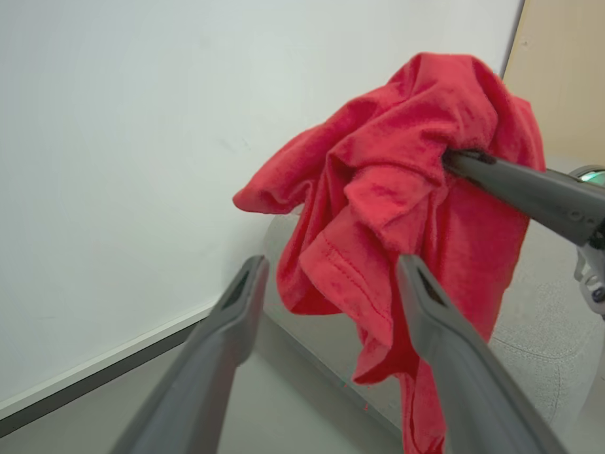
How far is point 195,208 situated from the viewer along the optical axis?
2.095 ft

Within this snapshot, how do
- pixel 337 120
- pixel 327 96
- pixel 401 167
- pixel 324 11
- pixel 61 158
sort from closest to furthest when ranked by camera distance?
pixel 401 167 < pixel 337 120 < pixel 61 158 < pixel 324 11 < pixel 327 96

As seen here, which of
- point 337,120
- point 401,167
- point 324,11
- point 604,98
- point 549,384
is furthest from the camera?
point 604,98

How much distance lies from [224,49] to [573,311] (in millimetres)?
671

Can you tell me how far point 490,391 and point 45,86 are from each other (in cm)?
56.9

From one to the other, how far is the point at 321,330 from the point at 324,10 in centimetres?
64.5

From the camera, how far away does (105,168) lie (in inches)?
20.18

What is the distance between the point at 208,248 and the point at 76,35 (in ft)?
1.336

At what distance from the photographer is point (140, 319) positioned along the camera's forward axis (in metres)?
0.642

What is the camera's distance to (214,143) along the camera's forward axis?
61.8cm

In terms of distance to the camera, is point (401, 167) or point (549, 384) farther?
point (549, 384)

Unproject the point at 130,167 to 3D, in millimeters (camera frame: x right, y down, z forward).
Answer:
(-277, -95, 536)

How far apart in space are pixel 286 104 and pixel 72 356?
24.94 inches

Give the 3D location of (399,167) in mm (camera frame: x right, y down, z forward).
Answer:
(42, -26, 135)

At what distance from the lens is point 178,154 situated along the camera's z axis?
0.581 m

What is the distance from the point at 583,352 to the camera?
351 mm

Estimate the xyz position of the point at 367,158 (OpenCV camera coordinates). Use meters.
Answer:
(0.028, -0.029, 0.137)

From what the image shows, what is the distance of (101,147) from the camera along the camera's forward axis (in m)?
0.499

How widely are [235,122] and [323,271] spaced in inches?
22.05

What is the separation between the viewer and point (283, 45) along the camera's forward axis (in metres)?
0.640

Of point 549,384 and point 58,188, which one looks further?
point 58,188

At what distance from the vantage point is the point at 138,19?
47.3 centimetres

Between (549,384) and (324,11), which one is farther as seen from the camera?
(324,11)
